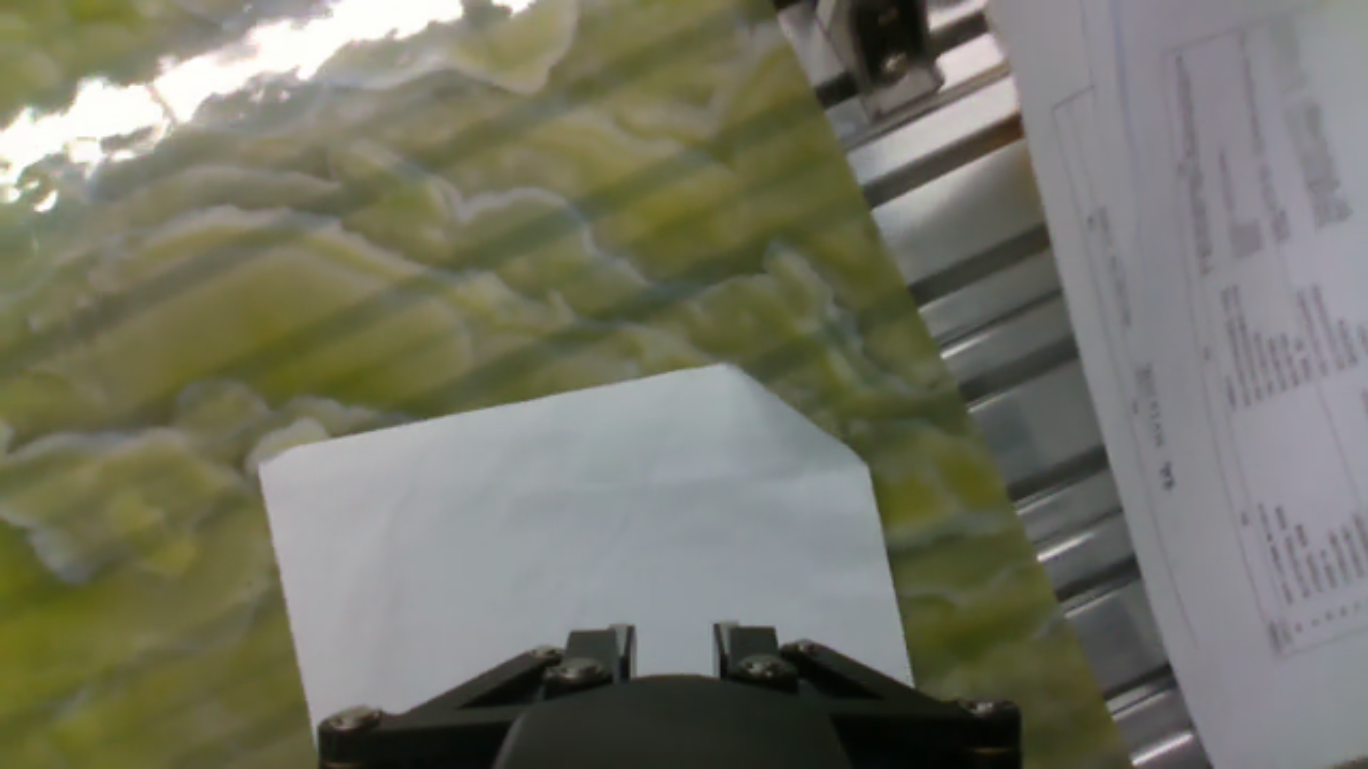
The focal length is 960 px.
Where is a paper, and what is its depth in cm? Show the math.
Position in the image: (648, 503)
Endpoints: (278, 559), (877, 520)
Apparent size = √((877 − 278)² + (559 − 520)²) = 600 px
Actual size ≈ 21.3 cm
Distance = focal length × actual size ÷ apparent size = 960 × 21.3 ÷ 600 = 34.1 cm
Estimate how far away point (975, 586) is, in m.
0.34
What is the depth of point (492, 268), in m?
0.35
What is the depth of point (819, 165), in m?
0.35
